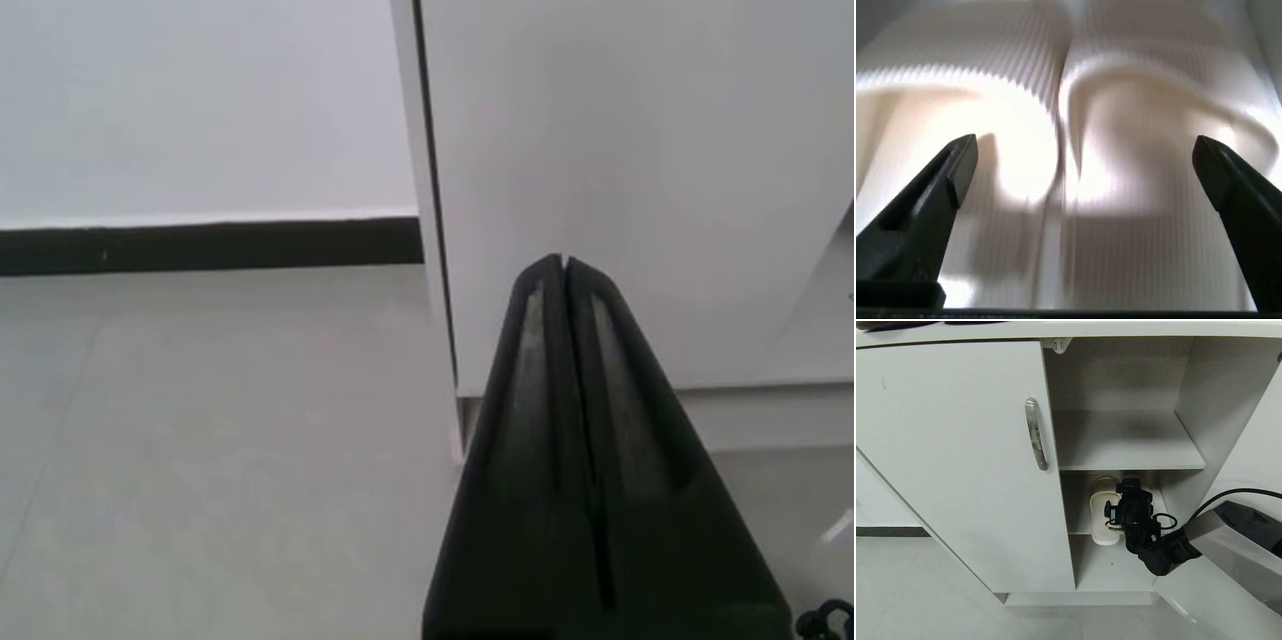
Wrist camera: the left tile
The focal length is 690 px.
1. Measure the straight-line distance from the dark skirting @ (x=110, y=245) to point (x=115, y=5).
About 253 mm.
2. For this photo, is the dark skirting @ (x=110, y=245) or the white wall @ (x=85, y=69) closer to the camera?
The white wall.
3. Tell me the depth offset from point (x=116, y=39) to point (x=330, y=201).
About 118 mm.
4. Could you work out the distance between point (x=333, y=95) and point (x=116, y=39)?
About 169 mm.
5. Tell me the distance between the white wall @ (x=85, y=69) and point (x=740, y=115).
About 519 mm.
6. Camera distance of point (x=333, y=95)?
About 601 mm.
7. At what distance from the camera does point (x=308, y=180) appear?
About 671 mm.
